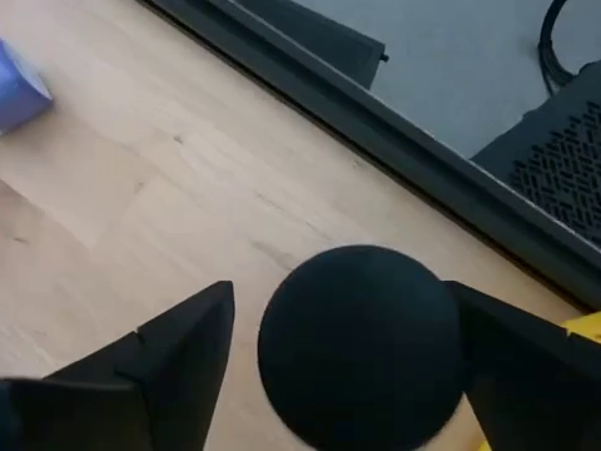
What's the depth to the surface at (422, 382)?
Approx. 0.079 m.
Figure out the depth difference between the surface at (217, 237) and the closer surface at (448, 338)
Approx. 0.105 m.
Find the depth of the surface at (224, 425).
Approx. 0.174 m.
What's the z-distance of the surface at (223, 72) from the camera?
Approx. 0.199 m.
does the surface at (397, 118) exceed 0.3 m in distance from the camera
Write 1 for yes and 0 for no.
0
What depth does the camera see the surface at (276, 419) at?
Approx. 0.174 m.
